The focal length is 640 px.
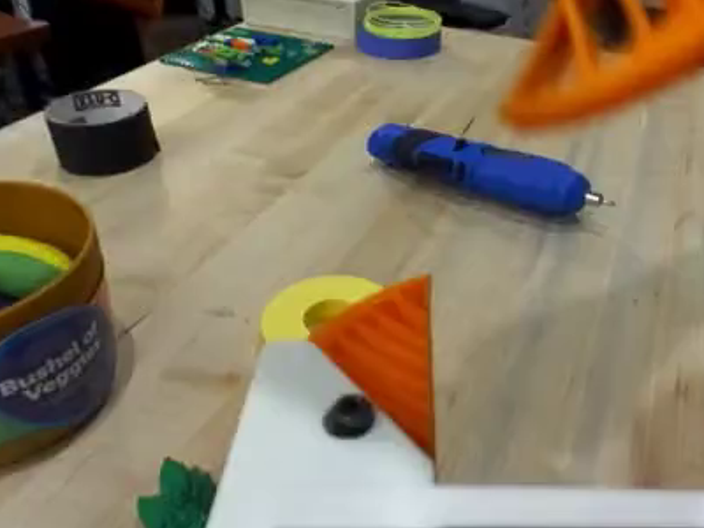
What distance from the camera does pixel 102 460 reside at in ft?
1.15

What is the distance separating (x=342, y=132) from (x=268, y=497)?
1.906ft

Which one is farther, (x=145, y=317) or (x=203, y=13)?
(x=203, y=13)

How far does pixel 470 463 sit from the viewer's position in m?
0.33

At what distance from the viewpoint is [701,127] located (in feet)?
2.20

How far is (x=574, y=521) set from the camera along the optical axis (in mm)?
95

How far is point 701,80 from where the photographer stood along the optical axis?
792mm

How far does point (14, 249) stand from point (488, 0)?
1.42 meters

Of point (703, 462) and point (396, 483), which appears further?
point (703, 462)

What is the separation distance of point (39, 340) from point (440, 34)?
28.26 inches

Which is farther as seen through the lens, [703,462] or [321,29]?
[321,29]

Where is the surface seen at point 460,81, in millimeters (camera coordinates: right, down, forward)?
(135, -227, 787)

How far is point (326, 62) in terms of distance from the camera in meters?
0.85

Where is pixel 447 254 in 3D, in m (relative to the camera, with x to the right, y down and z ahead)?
(0.074, -0.007, 0.489)

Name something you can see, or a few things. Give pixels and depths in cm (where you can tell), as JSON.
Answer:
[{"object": "small dark-green toy vegetable", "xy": [175, 513], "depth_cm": 29.8}, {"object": "flat yellow ring", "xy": [321, 312]}]

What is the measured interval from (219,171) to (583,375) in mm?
379

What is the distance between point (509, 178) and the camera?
0.52m

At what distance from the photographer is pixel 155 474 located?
1.118ft
